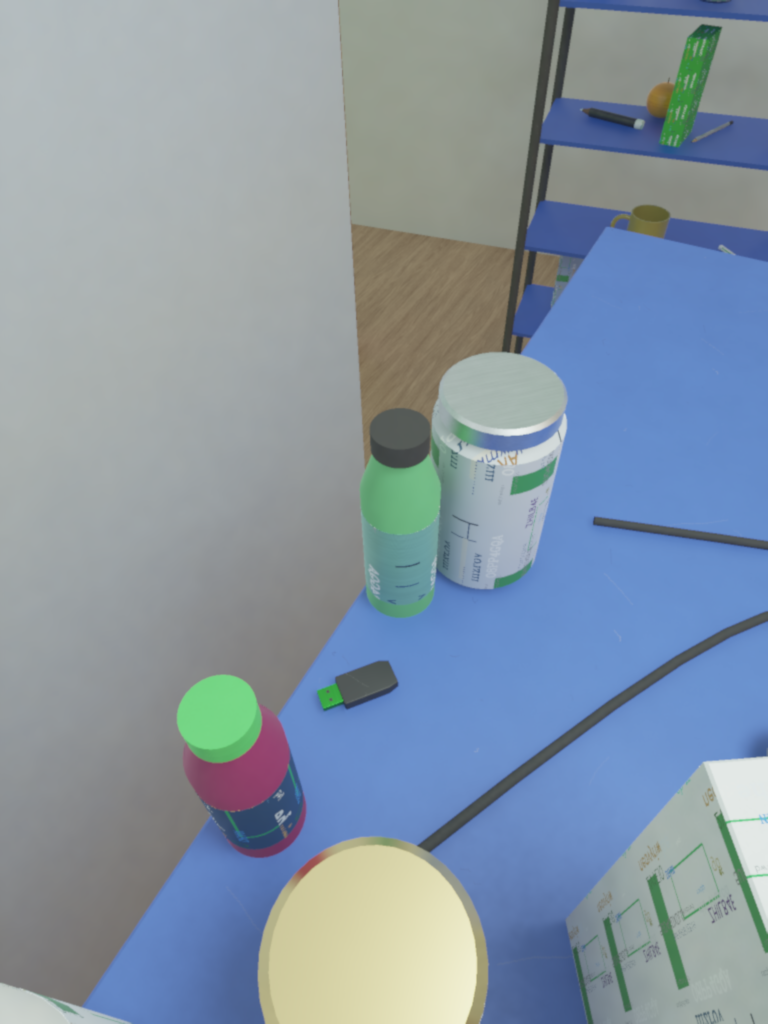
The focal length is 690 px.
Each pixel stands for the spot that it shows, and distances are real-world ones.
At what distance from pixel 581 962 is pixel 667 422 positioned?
0.384 meters

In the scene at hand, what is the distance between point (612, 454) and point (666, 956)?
14.56 inches

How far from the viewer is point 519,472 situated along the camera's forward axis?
35.7 centimetres

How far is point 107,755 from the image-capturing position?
2.793 feet

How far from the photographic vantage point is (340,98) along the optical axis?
797mm

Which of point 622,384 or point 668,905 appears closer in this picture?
point 668,905

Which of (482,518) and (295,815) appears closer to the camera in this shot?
(295,815)

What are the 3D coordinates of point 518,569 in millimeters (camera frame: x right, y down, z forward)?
(83, 36, 429)

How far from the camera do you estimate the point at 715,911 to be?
0.173m

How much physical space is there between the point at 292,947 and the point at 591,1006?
14.8cm

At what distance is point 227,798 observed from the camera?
277 mm

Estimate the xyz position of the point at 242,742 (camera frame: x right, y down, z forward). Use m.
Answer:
(-0.053, 0.087, 0.261)

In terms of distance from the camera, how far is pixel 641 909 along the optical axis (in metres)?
0.224

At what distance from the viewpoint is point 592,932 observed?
28.0cm

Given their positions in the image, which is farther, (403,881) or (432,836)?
(432,836)

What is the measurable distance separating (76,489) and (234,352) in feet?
0.803

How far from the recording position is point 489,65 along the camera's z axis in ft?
6.827
